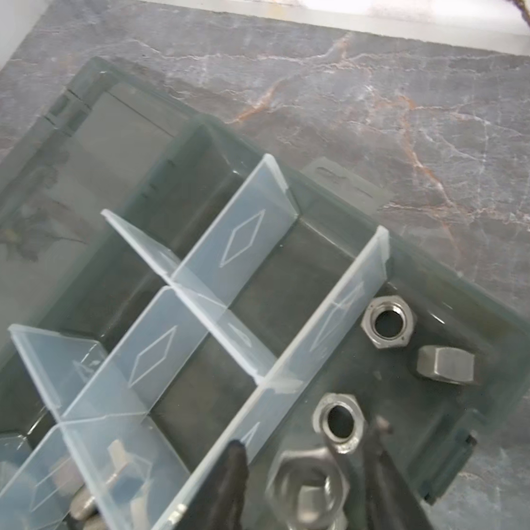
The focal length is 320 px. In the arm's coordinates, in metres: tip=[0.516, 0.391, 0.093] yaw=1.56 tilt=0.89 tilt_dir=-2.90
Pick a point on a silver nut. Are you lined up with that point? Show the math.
Silver nut: pixel (401, 323)
Spot straight below the gripper: (339, 446)
Error right in the picture ≈ 0.033 m
Error up in the picture ≈ 0.053 m
Picture right, in the arm's axes = (cos(yaw), sin(yaw)) = (cos(1.56), sin(1.56)) = (0.011, 1.000)
Picture up, in the arm's axes = (-sin(yaw), cos(yaw)) = (-1.000, 0.011)
Move = error right × picture right + error up × picture up = 0.033 × (0.011, 1.000) + 0.053 × (-1.000, 0.011) = (-0.053, 0.034) m
Goal = tip + move = (0.516, 0.391) + (-0.053, 0.034) = (0.463, 0.425) m
Distance to move = √((-0.053)² + 0.034²) = 0.063 m
Lined up (within 0.02 m)? 0.063 ≥ 0.02, so no
